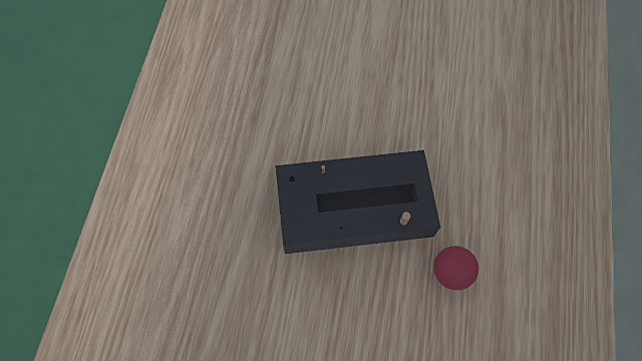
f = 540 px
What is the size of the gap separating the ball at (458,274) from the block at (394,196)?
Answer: 25mm.
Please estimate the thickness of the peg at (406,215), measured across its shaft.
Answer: 10mm.
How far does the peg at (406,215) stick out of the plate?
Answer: 22mm.
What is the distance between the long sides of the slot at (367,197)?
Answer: 26mm.
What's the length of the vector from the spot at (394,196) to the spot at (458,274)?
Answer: 138mm.
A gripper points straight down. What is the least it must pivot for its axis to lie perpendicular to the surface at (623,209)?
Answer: 90 degrees.
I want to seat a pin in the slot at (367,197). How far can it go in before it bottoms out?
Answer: 23mm.
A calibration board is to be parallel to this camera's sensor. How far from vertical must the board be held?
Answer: 67 degrees.
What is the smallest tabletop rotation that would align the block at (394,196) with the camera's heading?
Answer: 81 degrees.
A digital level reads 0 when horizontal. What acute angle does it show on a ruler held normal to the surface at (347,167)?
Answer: 90 degrees.
